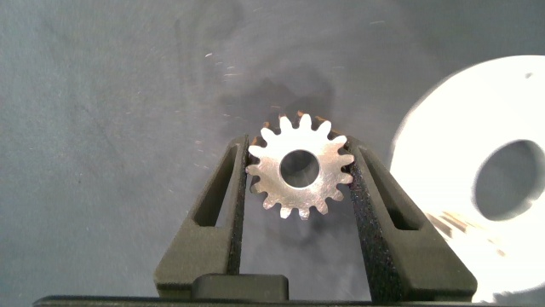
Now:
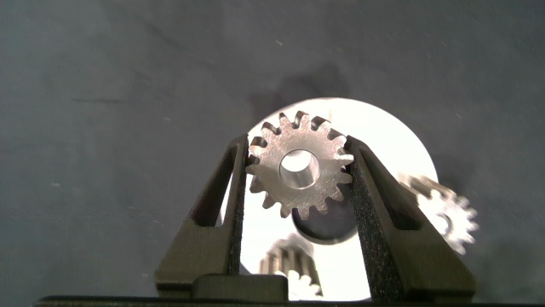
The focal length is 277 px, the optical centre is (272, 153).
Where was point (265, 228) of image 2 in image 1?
[435, 182]
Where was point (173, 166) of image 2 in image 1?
[360, 80]
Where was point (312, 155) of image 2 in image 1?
moved
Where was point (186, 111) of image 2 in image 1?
[401, 21]
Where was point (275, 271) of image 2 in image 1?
[449, 231]
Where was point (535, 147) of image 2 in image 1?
out of view
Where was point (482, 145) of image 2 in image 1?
out of view
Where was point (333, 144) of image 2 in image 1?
moved
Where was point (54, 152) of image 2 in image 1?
[225, 13]
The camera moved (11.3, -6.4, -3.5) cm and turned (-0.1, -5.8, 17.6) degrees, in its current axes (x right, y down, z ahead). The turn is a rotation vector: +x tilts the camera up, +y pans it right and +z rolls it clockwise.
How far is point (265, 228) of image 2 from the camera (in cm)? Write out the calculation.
Same point in image 1: (435, 182)
Lens distortion: small
With the camera's turn undone = (435, 182) rotated by (0.1, 5.8, -17.6) degrees = (476, 125)
Shift in x = 476 - 265 = 211 px
Pixels from centre = 476 - 272 = 204 px
Depth = (focal length · move right - pixels from centre · move ahead) / shift = (277 · 11.3 - 204 · (-3.5)) / 211 = (3130.1 - (-714)) / 211 = 3844.1 / 211 = 18.2 cm
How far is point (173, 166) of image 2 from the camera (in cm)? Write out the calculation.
Same point in image 1: (360, 80)
Lens distortion: small
With the camera's turn undone = (360, 80) rotated by (0.1, 5.8, -17.6) degrees = (364, 49)
Shift in x = 364 - 173 = 191 px
Pixels from centre = 364 - 272 = 92 px
Depth = (focal length · move right - pixels from centre · move ahead) / shift = (277 · 11.3 - 92 · (-3.5)) / 191 = (3130.1 - (-322)) / 191 = 3452.1 / 191 = 18.1 cm
